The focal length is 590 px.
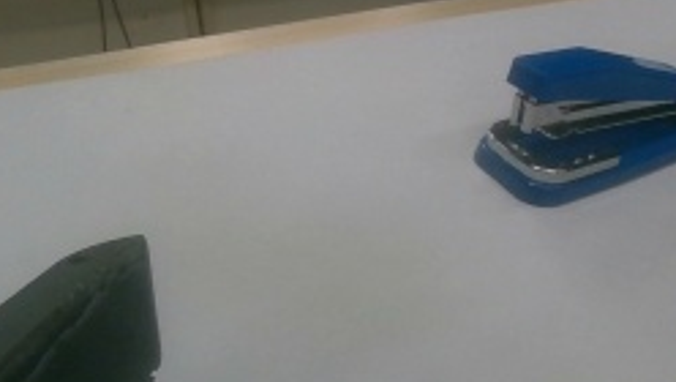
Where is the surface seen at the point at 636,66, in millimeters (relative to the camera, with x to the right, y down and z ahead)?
(141, -59, 275)

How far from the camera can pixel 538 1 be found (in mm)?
577

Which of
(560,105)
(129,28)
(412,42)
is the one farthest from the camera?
(129,28)

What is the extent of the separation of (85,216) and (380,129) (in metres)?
0.156

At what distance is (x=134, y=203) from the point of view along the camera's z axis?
277 mm

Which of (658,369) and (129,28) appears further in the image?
(129,28)

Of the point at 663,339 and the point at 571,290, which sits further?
the point at 571,290

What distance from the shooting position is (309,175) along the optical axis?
0.961 ft

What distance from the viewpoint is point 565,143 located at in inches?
10.85

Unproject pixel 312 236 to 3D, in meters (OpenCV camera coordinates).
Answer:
(-0.011, 0.020, 0.254)

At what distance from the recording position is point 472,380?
0.189 meters

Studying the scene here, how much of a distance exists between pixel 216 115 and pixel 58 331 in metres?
0.285

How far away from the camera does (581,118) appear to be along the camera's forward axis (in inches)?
11.00

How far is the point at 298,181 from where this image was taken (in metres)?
0.288

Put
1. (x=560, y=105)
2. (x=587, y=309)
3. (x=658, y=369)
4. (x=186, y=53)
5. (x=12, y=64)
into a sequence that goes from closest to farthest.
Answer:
(x=658, y=369) → (x=587, y=309) → (x=560, y=105) → (x=186, y=53) → (x=12, y=64)

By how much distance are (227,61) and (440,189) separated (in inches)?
7.84

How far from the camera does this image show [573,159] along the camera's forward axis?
0.893 ft

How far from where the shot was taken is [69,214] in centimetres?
27.0

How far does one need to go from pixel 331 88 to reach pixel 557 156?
0.503 feet

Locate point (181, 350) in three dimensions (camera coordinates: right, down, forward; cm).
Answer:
(-5.4, 5.5, 20.4)

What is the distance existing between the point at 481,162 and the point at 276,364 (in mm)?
152

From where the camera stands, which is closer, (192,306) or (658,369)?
(658,369)

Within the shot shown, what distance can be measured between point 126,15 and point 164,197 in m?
1.308
